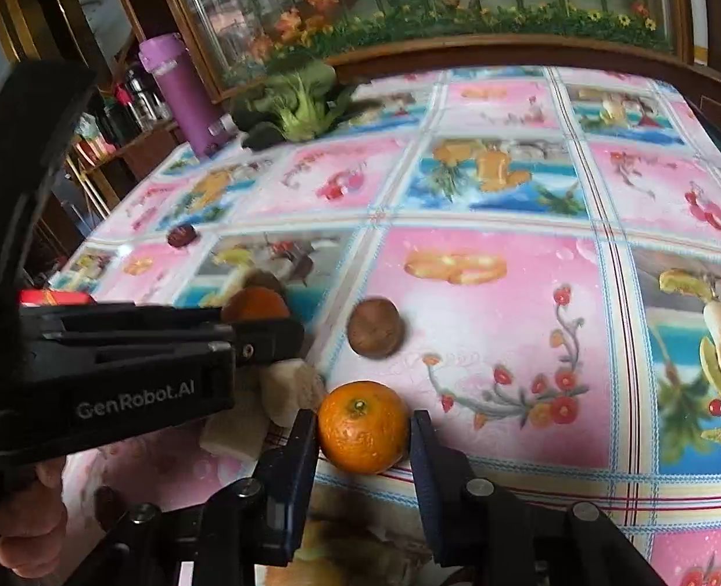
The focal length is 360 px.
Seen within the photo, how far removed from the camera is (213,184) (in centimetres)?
37.6

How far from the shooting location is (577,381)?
4.74 inches

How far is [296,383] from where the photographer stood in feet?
0.430

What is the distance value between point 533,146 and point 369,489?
28.0 centimetres

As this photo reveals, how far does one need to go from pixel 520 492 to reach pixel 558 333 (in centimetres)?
7.1

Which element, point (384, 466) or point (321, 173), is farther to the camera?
point (321, 173)

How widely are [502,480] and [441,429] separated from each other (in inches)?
1.21

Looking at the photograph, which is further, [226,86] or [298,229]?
[226,86]

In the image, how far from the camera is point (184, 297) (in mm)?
233

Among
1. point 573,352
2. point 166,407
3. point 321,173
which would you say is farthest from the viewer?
point 321,173

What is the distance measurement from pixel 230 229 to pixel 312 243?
0.306 feet

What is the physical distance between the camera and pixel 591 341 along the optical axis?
0.130 m

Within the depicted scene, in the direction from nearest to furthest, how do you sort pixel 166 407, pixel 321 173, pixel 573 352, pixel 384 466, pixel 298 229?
pixel 166 407, pixel 384 466, pixel 573 352, pixel 298 229, pixel 321 173

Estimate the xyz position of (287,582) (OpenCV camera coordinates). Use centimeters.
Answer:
(-2.7, 10.2, 9.5)

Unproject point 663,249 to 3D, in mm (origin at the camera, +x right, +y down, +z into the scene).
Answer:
(174, -30, 150)

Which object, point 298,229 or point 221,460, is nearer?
point 221,460

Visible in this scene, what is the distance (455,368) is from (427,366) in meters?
0.012

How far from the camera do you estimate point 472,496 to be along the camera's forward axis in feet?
0.221

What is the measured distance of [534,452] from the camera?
108 millimetres

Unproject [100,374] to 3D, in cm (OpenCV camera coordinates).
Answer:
(-5.5, 1.6, 5.9)

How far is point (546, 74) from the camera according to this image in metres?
0.347

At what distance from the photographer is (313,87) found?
350 mm

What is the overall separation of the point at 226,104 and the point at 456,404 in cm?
152.2
